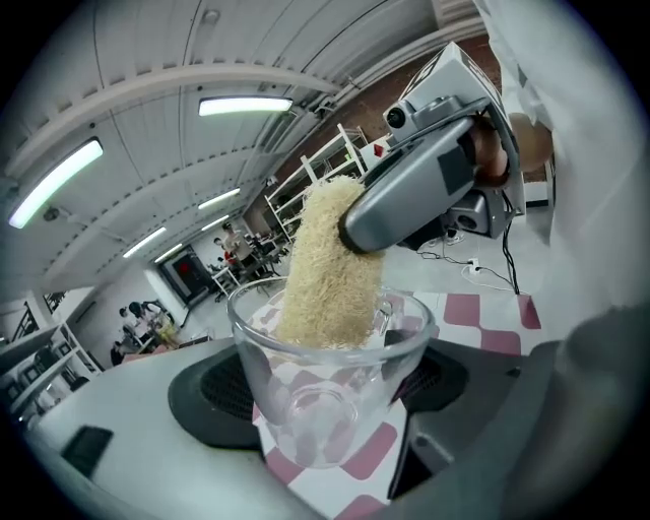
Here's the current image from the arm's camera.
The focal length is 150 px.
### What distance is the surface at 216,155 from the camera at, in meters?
2.30 m

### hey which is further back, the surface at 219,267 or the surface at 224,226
the surface at 219,267

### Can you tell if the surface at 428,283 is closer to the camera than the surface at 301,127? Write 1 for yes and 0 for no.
1

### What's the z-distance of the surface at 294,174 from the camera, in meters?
3.05 m

